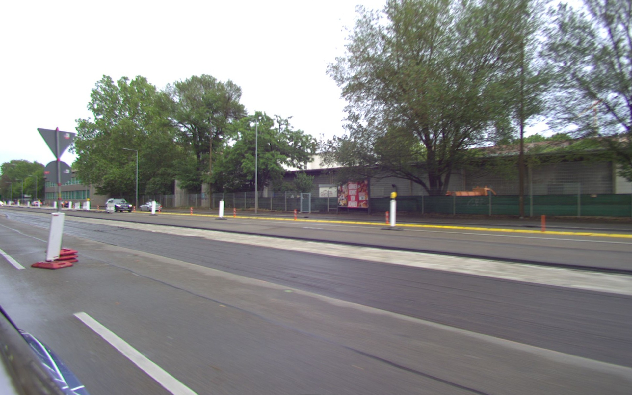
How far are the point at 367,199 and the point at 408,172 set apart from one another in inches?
182

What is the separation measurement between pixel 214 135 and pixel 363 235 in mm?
47623

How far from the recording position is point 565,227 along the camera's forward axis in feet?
59.3

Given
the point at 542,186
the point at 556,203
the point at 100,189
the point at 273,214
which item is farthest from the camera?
the point at 100,189

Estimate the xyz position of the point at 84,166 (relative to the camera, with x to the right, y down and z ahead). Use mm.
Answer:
(-44465, -5701, 64316)

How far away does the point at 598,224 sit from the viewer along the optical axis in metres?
18.5

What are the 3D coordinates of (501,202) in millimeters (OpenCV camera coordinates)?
(13538, 429, 23355)

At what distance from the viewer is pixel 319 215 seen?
1342 inches

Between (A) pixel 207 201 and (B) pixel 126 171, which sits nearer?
(A) pixel 207 201

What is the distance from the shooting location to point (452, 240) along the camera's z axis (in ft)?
33.6

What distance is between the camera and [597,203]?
19991 millimetres

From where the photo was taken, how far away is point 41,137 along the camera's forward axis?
820 centimetres

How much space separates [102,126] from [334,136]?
5303 centimetres

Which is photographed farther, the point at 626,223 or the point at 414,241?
the point at 626,223

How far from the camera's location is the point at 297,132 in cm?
4286

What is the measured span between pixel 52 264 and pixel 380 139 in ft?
68.0

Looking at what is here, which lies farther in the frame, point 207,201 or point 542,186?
point 207,201

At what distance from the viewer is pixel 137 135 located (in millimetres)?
63320

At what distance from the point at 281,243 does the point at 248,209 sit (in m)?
31.4

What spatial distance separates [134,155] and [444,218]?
5980cm

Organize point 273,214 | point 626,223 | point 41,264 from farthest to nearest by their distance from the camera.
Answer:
point 273,214 → point 626,223 → point 41,264

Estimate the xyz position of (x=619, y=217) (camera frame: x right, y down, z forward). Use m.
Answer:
(18.47, 1.23, 19.65)

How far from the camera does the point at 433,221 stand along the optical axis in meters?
23.7
